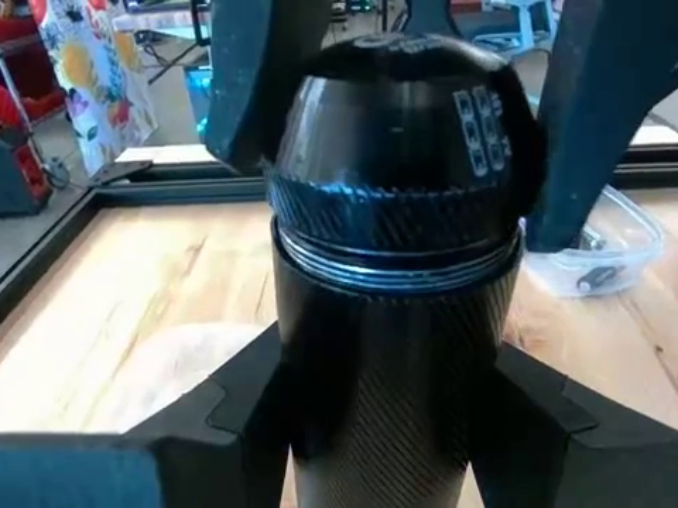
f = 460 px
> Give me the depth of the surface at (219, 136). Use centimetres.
7.4
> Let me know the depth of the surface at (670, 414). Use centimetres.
29.1
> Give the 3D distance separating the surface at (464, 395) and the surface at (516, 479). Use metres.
0.014
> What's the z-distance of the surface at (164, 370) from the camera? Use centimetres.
34.6
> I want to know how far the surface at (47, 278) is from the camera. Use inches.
18.0
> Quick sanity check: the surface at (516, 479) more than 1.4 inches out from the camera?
Yes
